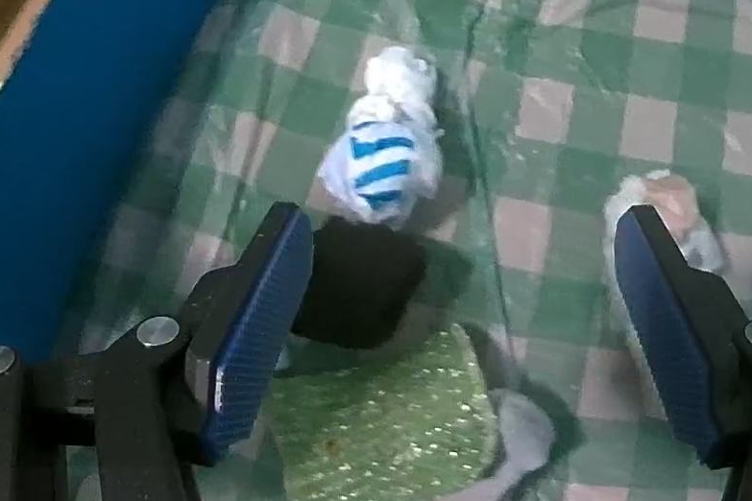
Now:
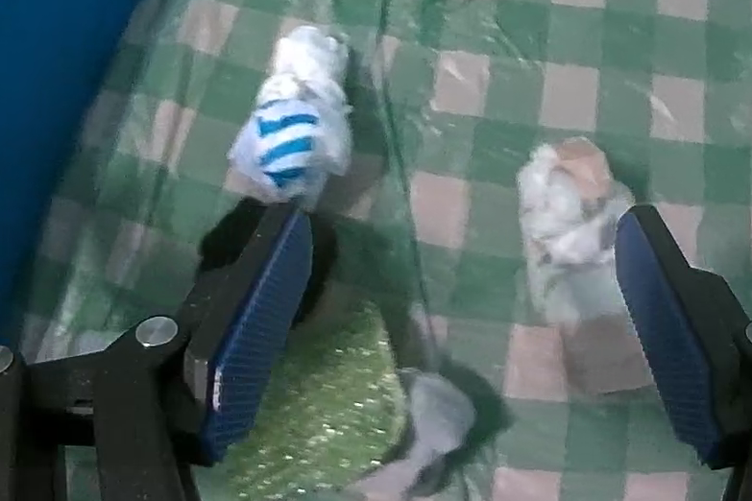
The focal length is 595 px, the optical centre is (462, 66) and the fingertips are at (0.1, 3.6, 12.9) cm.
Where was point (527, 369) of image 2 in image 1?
[601, 390]
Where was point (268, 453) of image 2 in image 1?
[348, 470]
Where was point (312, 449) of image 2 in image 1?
[397, 467]
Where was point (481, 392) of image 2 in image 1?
[559, 411]
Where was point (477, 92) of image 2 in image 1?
[561, 120]
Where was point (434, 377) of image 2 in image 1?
[519, 398]
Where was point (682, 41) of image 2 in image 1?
out of view
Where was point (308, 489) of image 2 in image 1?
out of view
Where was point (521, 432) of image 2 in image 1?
[593, 450]
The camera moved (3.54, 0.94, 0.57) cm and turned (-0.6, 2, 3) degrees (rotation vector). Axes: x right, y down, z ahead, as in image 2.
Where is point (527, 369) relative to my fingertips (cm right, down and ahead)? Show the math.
Same point in image 1: (601, 390)
Lens distortion: too large to triangulate
Depth by eye ≈ 24.6 cm
Right of the camera ≈ 3.0 cm
Down from the camera ≈ 13.9 cm
Offset = (right, down, depth) - fingertips = (3.0, 13.9, 24.6) - (0.1, 3.6, 12.9) = (2.9, 10.3, 11.7) cm
Would the fingertips close on that exact spot? no
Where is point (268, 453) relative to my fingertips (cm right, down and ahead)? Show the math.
Same point in image 1: (348, 470)
Lens distortion: too large to triangulate
Depth by eye ≈ 20.8 cm
Right of the camera ≈ -8.4 cm
Down from the camera ≈ 16.8 cm
Offset = (right, down, depth) - fingertips = (-8.4, 16.8, 20.8) - (0.1, 3.6, 12.9) = (-8.5, 13.2, 7.9) cm
Would the fingertips close on that exact spot? no
